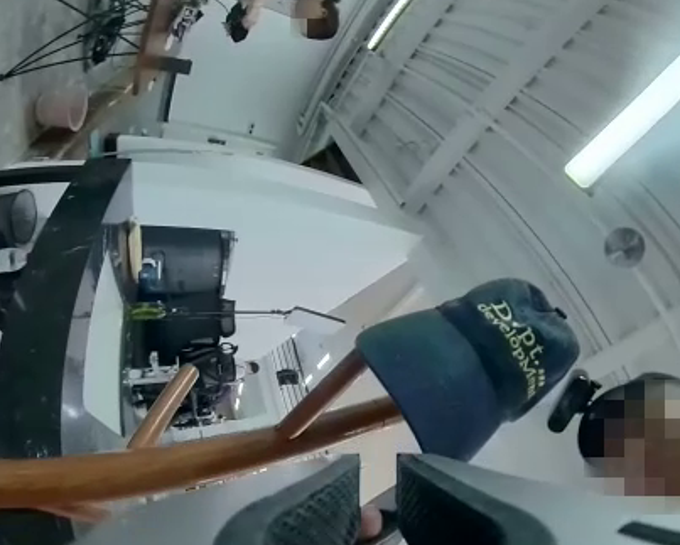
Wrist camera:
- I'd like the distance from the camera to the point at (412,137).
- 278.8 centimeters
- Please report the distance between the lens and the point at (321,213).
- 170.2 centimeters
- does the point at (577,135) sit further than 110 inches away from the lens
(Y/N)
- N
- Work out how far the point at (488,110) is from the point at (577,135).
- 79.4 centimeters
